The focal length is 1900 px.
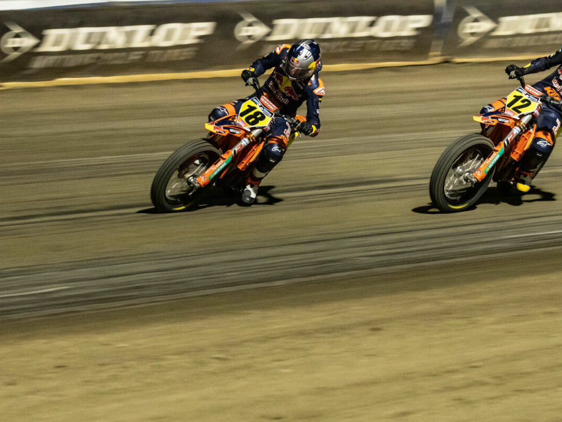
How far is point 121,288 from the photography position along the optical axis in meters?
14.3

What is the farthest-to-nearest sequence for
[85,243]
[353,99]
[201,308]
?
1. [353,99]
2. [85,243]
3. [201,308]

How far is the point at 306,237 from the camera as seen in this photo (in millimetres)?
17175

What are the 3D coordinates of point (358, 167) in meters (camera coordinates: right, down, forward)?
(0.93, -0.52, 22.89)

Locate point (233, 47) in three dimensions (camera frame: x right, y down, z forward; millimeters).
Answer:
(-864, -2977, 34571)

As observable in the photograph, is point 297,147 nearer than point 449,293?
No

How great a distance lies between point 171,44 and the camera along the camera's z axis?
33.6 meters

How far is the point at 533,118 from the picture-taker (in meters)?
19.1

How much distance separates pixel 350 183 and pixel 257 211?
2761 mm

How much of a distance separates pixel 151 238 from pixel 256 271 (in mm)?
1860

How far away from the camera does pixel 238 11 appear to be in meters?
34.3

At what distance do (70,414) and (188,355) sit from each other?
1.82 m

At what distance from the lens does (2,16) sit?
30742 mm

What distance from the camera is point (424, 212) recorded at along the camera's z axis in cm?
1902

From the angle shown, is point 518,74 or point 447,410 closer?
point 447,410

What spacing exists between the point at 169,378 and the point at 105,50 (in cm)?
2218

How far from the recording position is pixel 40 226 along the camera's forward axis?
1763cm

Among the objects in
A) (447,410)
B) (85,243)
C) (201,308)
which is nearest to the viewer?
(447,410)

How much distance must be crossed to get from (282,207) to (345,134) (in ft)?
24.0

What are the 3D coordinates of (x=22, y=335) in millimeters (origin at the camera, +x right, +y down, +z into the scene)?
(-1668, 805, 12255)

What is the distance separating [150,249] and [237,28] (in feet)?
61.2

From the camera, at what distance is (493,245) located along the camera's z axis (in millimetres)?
16822

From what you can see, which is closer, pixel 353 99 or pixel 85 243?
pixel 85 243
